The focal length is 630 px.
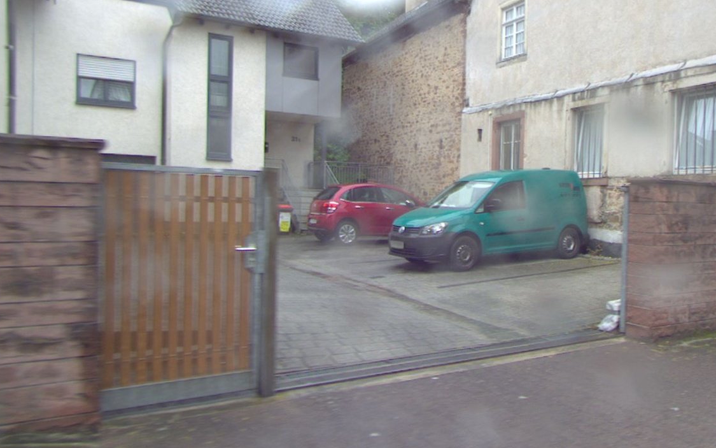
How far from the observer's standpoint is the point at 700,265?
690 centimetres

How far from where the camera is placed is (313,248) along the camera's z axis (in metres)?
14.0

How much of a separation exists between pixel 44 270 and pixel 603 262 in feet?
31.3

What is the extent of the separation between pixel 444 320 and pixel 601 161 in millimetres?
6939

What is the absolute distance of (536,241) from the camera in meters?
12.0

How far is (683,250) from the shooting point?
6708mm

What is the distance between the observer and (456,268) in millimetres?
10958

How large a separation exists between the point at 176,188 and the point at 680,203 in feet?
46.6

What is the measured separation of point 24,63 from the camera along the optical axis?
665 inches

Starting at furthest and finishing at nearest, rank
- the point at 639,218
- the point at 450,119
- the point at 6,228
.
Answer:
the point at 450,119 > the point at 639,218 > the point at 6,228

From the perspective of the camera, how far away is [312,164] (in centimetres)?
2484

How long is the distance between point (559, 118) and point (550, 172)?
1.95 meters

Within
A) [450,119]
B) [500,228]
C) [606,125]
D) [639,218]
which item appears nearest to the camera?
[639,218]

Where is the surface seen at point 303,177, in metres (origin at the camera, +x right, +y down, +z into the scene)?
(-1.85, -1.56, 21.97)

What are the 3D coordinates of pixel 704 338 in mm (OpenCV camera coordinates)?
(3773, 1194, 6548)

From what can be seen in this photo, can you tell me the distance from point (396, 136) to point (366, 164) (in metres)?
2.57

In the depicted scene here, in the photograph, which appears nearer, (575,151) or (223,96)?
(575,151)

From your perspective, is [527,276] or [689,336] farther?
[527,276]

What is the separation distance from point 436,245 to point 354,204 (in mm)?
5123

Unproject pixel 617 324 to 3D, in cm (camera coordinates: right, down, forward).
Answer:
(292, 109, 683)

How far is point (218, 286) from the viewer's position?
4427 mm

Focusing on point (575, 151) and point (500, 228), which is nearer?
point (500, 228)

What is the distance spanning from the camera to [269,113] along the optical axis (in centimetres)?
2099
